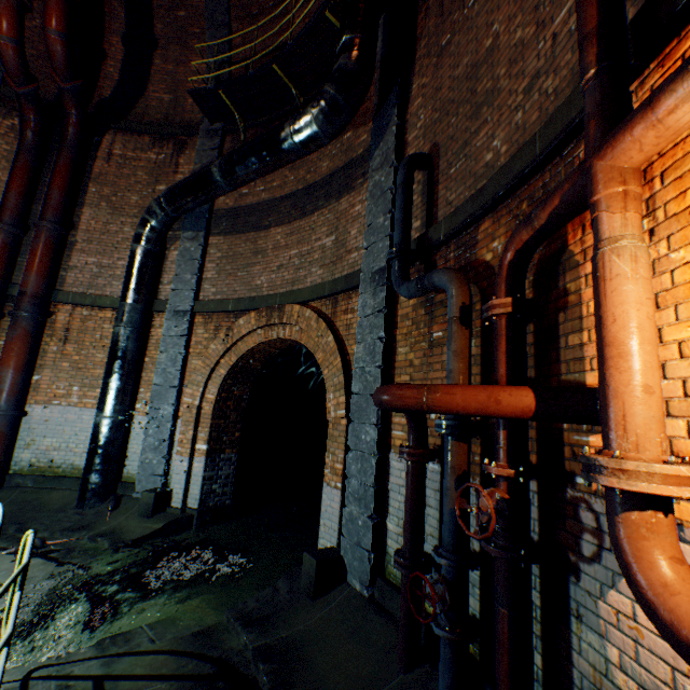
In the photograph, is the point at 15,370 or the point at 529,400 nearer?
the point at 529,400

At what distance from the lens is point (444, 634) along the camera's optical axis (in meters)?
2.64

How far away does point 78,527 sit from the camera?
6.40 metres

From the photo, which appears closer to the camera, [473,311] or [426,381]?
[473,311]

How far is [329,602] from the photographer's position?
4254 mm

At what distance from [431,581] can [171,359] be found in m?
7.14

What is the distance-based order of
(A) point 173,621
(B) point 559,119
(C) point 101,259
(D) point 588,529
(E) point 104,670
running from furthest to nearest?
(C) point 101,259 > (A) point 173,621 > (E) point 104,670 > (B) point 559,119 > (D) point 588,529

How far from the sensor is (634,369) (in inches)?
57.3

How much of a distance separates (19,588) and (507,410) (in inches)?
182

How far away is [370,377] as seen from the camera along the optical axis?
15.8ft

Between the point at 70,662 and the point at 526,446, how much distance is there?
4.77 meters

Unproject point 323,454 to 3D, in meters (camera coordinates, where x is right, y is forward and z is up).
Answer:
(-0.72, 11.86, -3.76)

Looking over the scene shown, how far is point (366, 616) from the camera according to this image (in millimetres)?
3863

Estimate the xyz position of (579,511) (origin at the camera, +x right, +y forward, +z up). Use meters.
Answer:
(1.44, 2.12, -1.03)

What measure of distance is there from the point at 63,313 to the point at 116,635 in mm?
7400

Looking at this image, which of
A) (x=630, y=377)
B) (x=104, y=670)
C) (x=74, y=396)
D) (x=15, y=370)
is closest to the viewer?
(x=630, y=377)

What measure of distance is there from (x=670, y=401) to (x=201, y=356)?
8.02 m

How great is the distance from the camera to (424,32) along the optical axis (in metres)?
5.45

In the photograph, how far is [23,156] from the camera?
8125mm

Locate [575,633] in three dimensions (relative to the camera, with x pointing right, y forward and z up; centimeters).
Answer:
(138, 206, -173)

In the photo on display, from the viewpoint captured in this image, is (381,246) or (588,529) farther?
(381,246)

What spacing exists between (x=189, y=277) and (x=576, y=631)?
28.7 ft

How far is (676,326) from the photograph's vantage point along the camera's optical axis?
1669 millimetres
